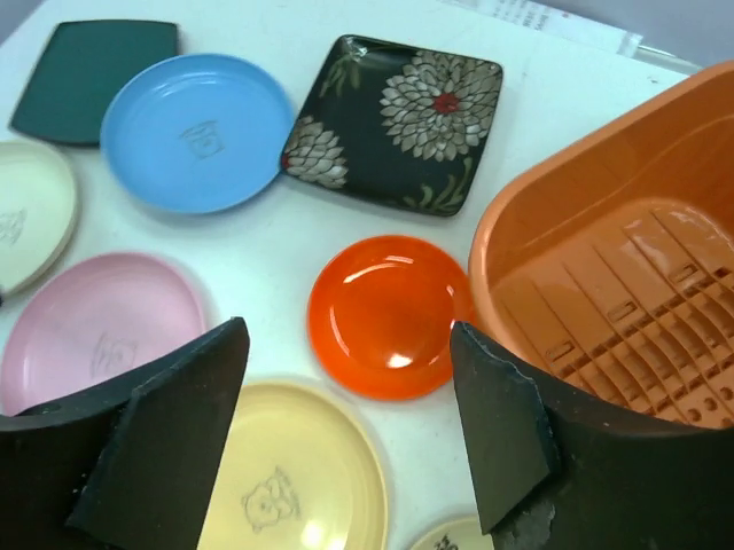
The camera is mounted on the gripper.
### Point to a beige plate, then give the depth in m.
(29, 211), 0.499 m

### Pixel (368, 338) and pixel (287, 22): which is further from the camera?
Pixel (287, 22)

### How far does pixel (603, 183) lie from the point of view of this shot?
0.325 m

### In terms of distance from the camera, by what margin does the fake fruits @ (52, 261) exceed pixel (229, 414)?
Fake fruits not found

